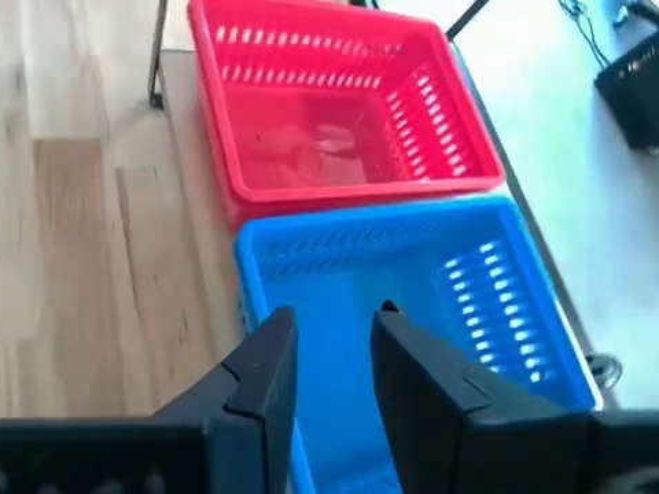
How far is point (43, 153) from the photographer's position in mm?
252

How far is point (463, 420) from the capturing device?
0.063 m

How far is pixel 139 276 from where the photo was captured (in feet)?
0.830

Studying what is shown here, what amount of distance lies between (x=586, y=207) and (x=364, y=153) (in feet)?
6.736

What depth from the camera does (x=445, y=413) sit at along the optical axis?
6.8 cm

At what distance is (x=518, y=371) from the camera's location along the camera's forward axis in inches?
10.06

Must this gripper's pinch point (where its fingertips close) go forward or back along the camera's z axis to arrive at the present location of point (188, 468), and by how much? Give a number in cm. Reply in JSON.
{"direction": "back", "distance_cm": 7.5}

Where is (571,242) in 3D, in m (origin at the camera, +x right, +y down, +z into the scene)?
(0.980, -0.019, 1.889)

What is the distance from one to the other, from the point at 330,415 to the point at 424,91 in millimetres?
202

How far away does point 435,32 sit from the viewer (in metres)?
0.273

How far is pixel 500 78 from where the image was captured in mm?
2128

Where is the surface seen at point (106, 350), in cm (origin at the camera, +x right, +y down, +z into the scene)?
(-12.0, 5.6, 23.0)

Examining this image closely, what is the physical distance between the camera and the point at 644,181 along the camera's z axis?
7.692 feet

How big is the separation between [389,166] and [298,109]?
7.0 cm

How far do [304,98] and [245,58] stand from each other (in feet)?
0.162

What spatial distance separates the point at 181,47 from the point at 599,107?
2.656 m

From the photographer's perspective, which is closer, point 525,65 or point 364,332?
point 364,332

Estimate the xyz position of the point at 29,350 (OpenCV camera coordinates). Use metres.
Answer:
(-0.153, 0.053, 0.214)

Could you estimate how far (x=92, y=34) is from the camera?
0.973 ft

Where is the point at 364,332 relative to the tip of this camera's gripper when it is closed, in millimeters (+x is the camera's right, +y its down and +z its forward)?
(19, 33, 160)

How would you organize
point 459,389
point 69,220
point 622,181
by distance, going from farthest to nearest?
1. point 622,181
2. point 69,220
3. point 459,389

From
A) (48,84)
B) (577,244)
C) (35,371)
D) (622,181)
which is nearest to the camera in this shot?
(35,371)

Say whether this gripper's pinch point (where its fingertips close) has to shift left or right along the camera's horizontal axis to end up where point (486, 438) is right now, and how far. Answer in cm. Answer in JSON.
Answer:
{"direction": "right", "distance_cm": 1.8}

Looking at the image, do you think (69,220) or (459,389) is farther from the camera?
(69,220)

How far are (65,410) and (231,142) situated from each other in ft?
0.522

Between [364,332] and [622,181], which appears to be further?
[622,181]

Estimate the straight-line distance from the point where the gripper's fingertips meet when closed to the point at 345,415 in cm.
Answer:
16.0
